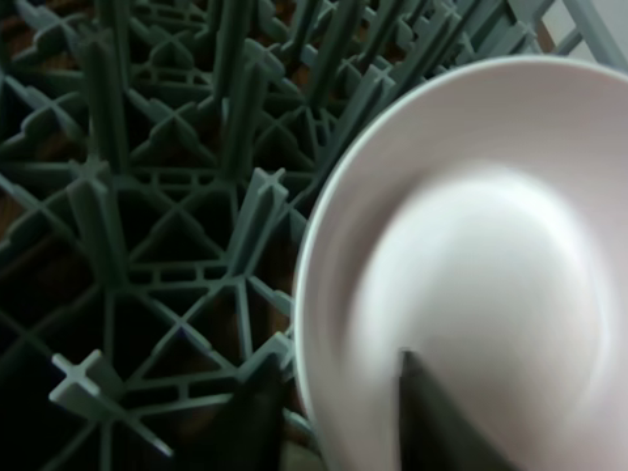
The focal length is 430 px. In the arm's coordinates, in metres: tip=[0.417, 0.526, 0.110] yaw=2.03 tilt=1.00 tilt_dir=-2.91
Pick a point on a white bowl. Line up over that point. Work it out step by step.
White bowl: pixel (552, 398)
Where the gripper would land: (255, 431)
Error right in the image ≈ 0.065 m
Error up in the image ≈ 0.003 m
Image right, in the arm's axes = (cos(yaw), sin(yaw)) = (cos(2.03), sin(2.03)) = (-0.443, 0.896)
Image up, in the arm's axes = (-sin(yaw), cos(yaw)) = (-0.896, -0.443)
Move = error right · image right + error up · image up = 0.065 · (-0.443, 0.896) + 0.003 · (-0.896, -0.443) = (-0.031, 0.057) m
Target = tip + move = (0.417, 0.526) + (-0.031, 0.057) = (0.386, 0.583) m
Distance to move = √((-0.031)² + 0.057²) = 0.065 m
Lined up to begin with (within 0.02 m)? 0.065 ≥ 0.02, so no
